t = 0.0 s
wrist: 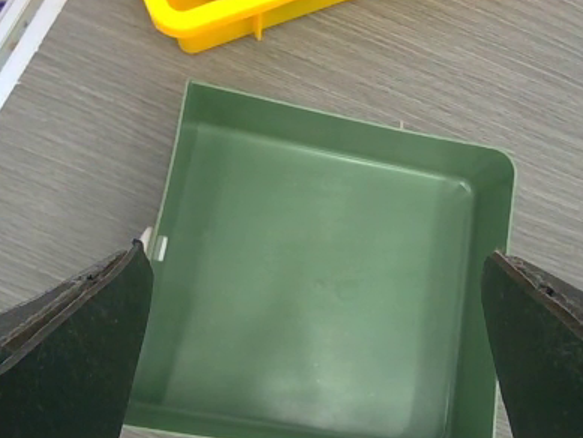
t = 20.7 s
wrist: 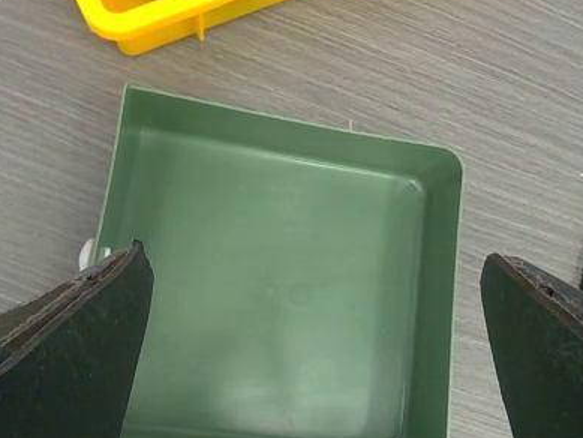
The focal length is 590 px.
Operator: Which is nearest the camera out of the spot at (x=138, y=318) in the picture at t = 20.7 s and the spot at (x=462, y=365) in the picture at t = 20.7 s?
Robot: spot at (x=138, y=318) in the picture at t = 20.7 s
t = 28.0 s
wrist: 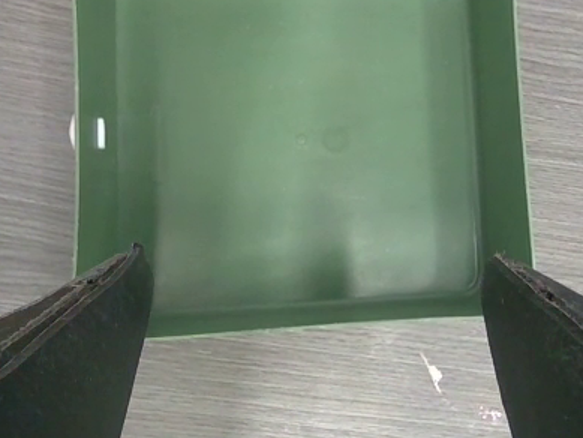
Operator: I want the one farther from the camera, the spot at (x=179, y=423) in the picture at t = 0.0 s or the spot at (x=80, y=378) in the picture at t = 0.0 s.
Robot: spot at (x=179, y=423) in the picture at t = 0.0 s
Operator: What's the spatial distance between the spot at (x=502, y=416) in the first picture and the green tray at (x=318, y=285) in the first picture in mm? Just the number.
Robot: 141
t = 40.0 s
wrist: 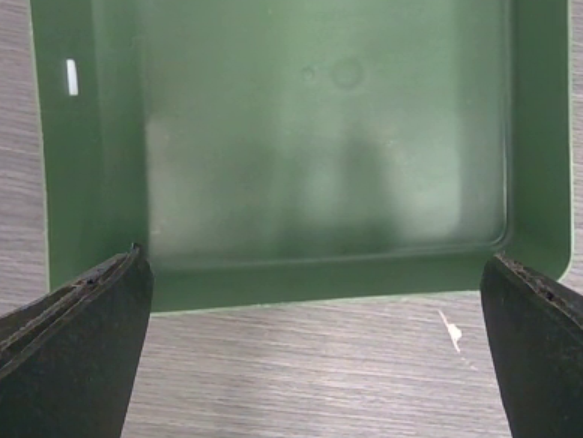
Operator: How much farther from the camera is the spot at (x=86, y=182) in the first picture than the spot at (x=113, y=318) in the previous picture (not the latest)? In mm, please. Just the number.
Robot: 248
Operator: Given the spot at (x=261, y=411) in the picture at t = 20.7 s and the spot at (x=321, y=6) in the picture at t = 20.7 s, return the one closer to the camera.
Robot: spot at (x=261, y=411) in the picture at t = 20.7 s
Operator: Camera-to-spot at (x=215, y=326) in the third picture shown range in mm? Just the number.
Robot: 282
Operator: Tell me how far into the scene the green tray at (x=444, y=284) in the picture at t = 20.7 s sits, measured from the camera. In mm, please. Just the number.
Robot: 339
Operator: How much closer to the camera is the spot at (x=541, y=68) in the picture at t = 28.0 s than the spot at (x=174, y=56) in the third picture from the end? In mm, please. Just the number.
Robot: 74
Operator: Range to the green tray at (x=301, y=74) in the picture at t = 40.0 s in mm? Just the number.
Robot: 266
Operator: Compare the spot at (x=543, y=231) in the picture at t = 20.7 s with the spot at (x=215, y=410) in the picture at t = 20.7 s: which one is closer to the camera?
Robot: spot at (x=215, y=410) in the picture at t = 20.7 s
